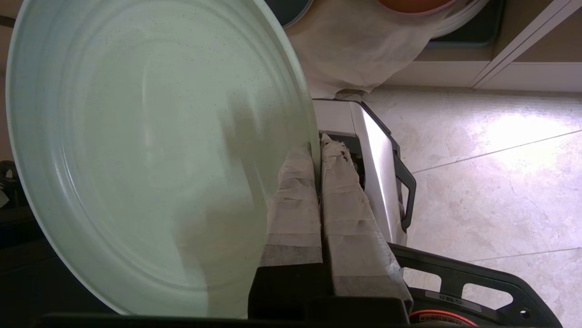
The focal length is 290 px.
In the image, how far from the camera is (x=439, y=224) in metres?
0.956

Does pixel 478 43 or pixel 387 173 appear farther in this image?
pixel 387 173

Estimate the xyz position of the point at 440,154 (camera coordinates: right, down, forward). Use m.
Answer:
(0.473, -0.034, 0.937)

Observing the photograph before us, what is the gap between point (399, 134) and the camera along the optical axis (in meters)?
0.986

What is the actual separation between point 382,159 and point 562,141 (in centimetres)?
51.0

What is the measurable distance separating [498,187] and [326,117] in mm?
569

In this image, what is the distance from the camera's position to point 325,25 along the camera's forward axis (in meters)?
0.523

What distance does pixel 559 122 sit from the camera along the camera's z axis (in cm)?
79.8

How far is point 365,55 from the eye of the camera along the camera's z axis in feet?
1.851

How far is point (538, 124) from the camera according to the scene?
818 millimetres

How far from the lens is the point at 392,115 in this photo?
0.992 metres

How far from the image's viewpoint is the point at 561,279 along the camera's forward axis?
829mm

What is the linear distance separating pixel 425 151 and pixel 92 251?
0.956 meters

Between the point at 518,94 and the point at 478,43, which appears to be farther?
the point at 518,94

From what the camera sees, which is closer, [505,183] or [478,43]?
[478,43]

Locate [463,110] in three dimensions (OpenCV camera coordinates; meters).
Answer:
(0.524, -0.167, 0.894)

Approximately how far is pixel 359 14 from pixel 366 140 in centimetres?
34.9

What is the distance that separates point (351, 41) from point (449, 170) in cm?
61.0

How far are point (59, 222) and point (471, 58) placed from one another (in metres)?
0.648

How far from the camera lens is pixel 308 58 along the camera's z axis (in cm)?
58.7

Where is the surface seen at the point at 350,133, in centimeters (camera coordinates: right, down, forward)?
(15.3, -8.5, 78.3)
